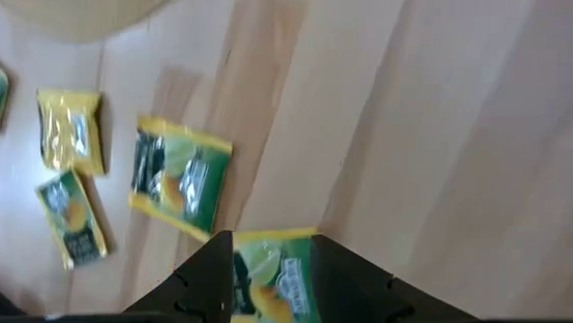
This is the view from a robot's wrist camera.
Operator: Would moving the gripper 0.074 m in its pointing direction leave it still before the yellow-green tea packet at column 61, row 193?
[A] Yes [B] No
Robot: A
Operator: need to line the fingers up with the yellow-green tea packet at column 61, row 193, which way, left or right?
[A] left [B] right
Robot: A
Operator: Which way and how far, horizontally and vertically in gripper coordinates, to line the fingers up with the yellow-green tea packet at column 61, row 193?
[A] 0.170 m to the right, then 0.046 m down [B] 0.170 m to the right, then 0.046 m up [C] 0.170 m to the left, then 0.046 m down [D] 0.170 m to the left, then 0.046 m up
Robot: C
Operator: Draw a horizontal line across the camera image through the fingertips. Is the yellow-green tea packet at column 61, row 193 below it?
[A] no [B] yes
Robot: A
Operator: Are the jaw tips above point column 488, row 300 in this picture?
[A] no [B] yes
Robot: B
